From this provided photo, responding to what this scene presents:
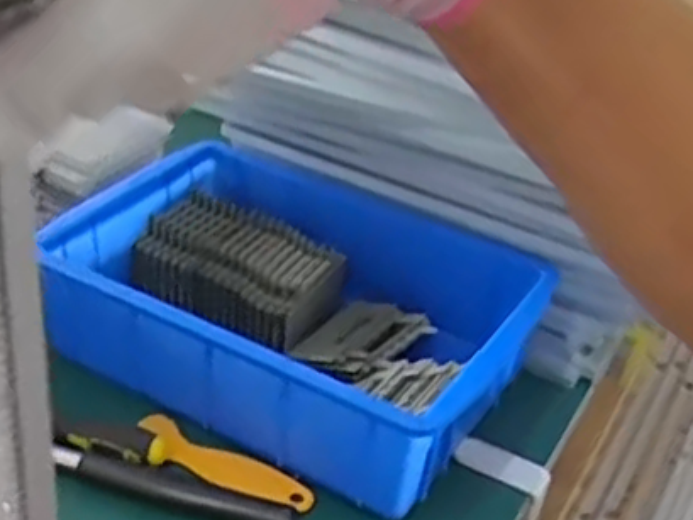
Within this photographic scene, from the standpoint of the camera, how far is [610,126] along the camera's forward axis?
26.6 cm

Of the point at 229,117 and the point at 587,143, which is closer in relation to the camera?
the point at 587,143

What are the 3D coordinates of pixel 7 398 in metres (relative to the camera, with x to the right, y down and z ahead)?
(-0.098, 0.040, 0.296)

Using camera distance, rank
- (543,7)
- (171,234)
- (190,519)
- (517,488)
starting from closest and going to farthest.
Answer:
(543,7) < (190,519) < (517,488) < (171,234)

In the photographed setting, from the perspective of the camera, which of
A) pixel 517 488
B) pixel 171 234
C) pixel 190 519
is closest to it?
pixel 190 519

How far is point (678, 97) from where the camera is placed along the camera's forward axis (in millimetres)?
264

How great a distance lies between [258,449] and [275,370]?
0.07 m

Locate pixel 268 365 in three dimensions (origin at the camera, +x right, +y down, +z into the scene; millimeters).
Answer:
(-44, 59, 582)

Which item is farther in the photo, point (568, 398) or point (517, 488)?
point (568, 398)

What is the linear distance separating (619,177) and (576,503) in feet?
2.15

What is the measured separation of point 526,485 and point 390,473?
0.368 feet

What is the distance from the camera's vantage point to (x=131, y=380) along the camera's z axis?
2.155 feet

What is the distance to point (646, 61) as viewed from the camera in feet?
0.84

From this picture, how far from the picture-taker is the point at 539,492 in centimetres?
64.4

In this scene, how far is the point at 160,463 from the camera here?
0.60 meters

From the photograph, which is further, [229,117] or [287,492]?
[229,117]

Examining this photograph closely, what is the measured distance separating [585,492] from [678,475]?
0.08 meters

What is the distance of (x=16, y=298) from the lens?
0.28m

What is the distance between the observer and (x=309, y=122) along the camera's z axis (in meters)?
0.74

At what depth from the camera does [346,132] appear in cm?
73.2

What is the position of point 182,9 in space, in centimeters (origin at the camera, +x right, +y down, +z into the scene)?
(-3.3, -4.9, 20.8)

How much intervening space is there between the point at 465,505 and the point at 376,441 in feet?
0.31

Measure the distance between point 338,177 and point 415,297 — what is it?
106 mm
